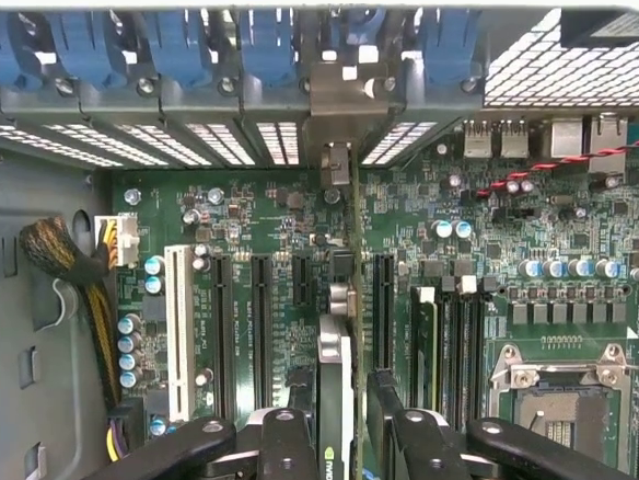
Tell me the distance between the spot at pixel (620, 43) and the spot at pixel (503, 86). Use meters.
0.068
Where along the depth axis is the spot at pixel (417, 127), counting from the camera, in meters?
0.133
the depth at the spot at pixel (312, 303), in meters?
0.222
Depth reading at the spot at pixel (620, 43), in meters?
0.093
